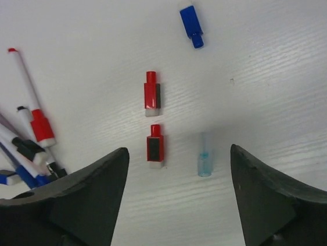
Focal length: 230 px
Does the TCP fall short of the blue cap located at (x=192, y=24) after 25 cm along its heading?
no
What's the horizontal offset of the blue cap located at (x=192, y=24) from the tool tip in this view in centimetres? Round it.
right by 1 cm
